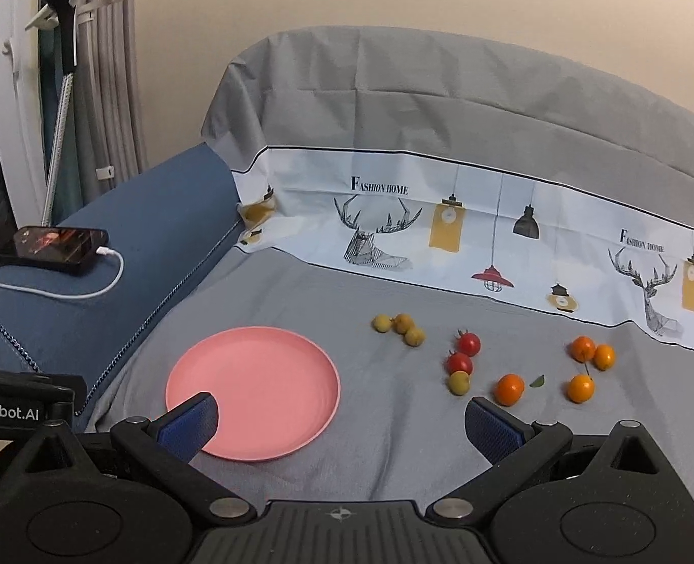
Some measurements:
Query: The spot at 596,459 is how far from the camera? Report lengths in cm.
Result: 6.2 cm.
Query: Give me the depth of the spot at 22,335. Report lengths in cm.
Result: 27.3 cm.
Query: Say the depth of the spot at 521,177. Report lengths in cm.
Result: 69.9 cm.
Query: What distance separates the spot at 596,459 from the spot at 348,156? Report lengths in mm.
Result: 744 mm.
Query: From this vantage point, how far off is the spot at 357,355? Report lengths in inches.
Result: 19.8 in.
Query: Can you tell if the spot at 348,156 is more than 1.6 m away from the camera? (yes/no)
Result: No.
